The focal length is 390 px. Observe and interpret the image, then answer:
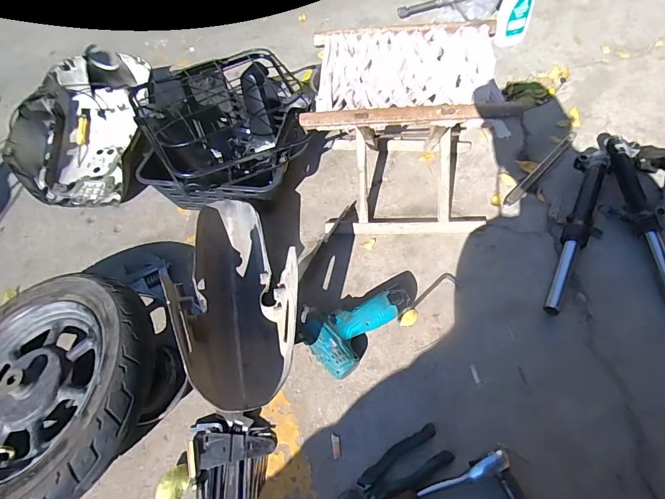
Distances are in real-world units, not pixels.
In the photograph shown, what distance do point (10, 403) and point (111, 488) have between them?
0.177 metres

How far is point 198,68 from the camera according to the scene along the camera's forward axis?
755 millimetres

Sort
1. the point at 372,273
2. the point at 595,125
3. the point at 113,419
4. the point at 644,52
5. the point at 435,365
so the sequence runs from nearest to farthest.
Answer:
the point at 113,419
the point at 435,365
the point at 372,273
the point at 595,125
the point at 644,52

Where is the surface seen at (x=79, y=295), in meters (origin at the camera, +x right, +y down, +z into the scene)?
(-0.384, 0.070, 0.597)

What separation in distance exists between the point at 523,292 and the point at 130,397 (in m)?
0.609

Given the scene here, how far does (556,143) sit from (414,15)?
532 millimetres

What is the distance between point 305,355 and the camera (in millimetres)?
646

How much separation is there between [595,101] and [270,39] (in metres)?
0.796

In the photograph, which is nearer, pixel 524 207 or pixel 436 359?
pixel 436 359

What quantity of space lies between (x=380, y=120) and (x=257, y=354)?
39.6 cm

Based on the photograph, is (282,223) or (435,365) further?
(282,223)

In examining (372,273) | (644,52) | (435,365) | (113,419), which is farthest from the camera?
(644,52)

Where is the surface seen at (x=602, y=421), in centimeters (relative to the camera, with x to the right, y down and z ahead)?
(36.8, 23.5, 53.5)

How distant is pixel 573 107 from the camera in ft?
2.751

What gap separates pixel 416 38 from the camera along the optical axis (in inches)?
24.59

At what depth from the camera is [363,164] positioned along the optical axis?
0.710m

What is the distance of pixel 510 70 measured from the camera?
91.9 centimetres

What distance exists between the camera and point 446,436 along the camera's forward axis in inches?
21.55

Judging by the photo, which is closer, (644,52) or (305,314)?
(305,314)

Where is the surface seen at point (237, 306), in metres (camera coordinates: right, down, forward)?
(-0.169, 0.100, 0.693)

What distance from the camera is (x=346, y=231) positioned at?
73.8 centimetres

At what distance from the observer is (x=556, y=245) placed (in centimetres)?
68.9

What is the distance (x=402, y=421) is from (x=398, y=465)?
0.195 ft
